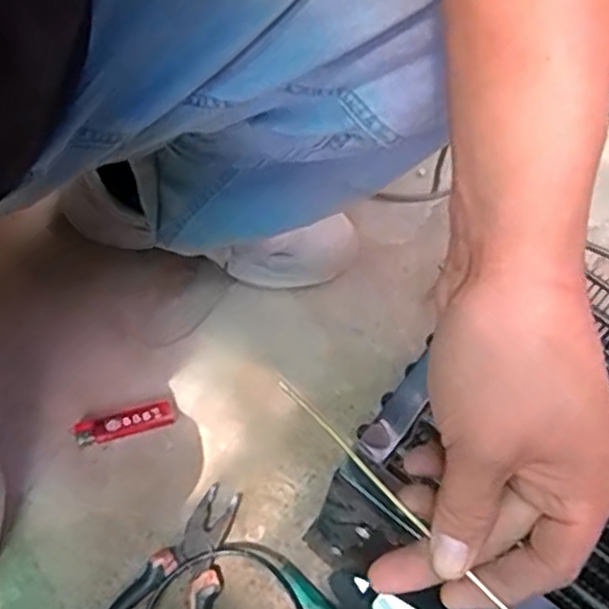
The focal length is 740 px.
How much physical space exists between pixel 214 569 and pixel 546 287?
43.8 centimetres

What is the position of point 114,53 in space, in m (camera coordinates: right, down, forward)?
(-0.101, -0.133, 0.401)

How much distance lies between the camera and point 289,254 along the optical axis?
69.9 centimetres

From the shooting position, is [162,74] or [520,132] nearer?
[520,132]

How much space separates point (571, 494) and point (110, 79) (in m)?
0.315

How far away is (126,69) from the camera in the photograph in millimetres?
403

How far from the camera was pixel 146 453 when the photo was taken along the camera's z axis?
0.641 metres

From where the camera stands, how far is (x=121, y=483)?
2.061 feet

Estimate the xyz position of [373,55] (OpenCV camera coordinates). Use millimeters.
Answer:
(34, -124, 375)

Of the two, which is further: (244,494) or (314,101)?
(244,494)

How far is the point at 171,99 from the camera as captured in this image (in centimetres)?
40.4

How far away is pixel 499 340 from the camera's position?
0.804 ft

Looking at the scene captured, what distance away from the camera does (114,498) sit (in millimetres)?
622

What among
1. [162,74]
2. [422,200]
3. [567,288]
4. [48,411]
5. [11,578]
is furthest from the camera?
[422,200]

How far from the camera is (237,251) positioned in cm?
69.2

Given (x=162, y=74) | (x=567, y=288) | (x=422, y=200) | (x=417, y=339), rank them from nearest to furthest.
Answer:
(x=567, y=288) < (x=162, y=74) < (x=417, y=339) < (x=422, y=200)

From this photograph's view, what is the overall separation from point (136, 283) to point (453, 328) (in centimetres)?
51.1

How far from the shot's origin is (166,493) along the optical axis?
2.065ft

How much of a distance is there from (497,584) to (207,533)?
368mm

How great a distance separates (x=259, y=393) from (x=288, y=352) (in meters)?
0.052

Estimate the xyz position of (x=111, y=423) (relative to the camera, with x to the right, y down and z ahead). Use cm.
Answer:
(-16.8, 10.4, 63.8)

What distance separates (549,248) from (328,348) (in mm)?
469

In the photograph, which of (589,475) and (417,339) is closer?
(589,475)
